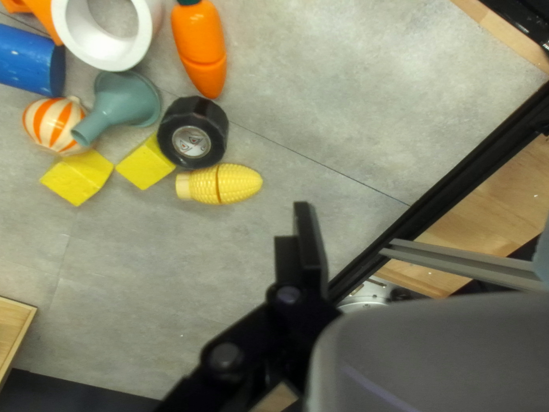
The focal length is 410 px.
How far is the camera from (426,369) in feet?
0.224

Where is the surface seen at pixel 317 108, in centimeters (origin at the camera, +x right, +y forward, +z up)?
(3.7, 34.8, 8.3)

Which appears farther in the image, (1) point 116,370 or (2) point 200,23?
(1) point 116,370

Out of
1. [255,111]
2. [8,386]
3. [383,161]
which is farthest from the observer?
[8,386]

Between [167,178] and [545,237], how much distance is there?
33.3 cm

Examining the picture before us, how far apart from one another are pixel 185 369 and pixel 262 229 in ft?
1.249

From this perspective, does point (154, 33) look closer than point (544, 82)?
Yes

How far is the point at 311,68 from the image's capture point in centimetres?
32.5

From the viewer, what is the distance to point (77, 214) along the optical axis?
451 millimetres

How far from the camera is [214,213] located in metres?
0.440

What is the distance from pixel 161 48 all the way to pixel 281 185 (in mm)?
165

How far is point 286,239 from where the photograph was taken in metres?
0.137

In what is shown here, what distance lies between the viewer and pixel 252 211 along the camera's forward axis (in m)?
0.434

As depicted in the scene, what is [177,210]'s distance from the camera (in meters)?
0.440

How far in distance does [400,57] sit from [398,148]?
0.283ft

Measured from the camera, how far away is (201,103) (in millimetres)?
333

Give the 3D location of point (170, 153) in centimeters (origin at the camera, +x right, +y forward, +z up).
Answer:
(-8.7, 34.8, 4.5)

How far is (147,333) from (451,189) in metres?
0.479

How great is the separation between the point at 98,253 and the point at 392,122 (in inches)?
14.43

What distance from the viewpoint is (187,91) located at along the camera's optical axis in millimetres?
341

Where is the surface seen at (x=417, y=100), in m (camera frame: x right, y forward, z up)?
(0.119, 0.339, 0.087)

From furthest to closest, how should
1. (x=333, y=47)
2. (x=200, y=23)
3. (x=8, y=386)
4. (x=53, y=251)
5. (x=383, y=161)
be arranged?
(x=8, y=386)
(x=53, y=251)
(x=383, y=161)
(x=333, y=47)
(x=200, y=23)

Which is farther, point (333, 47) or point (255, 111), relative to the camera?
point (255, 111)
